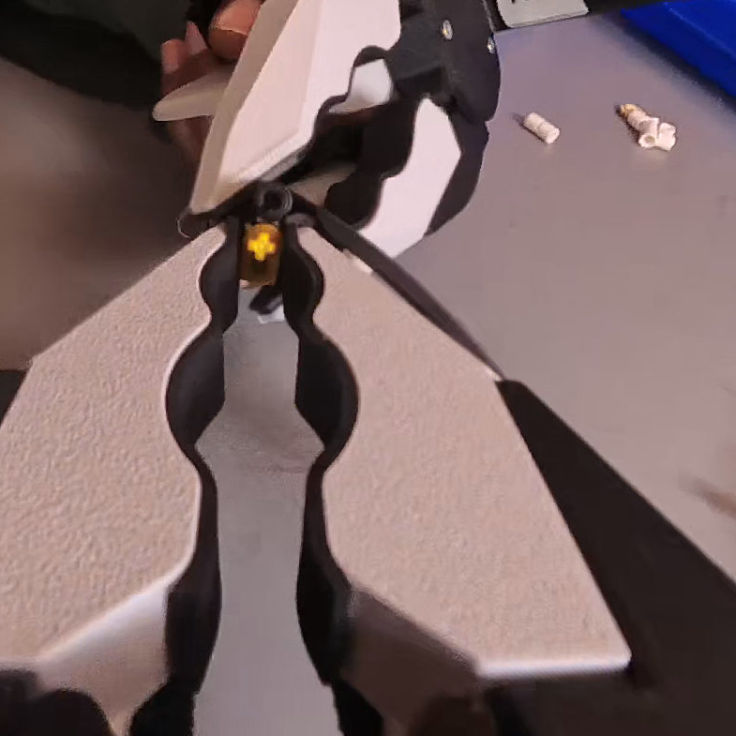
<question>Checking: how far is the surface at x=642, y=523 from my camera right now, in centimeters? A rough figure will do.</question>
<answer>8 centimeters.</answer>
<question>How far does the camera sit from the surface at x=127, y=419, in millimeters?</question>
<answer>86 millimeters.</answer>
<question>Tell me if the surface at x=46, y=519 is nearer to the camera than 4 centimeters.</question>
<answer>Nope.</answer>
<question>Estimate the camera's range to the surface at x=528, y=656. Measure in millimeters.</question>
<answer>69 millimeters.</answer>
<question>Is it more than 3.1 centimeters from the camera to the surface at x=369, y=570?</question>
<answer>Yep.</answer>
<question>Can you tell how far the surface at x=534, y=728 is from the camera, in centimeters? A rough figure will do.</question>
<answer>6 centimeters.</answer>
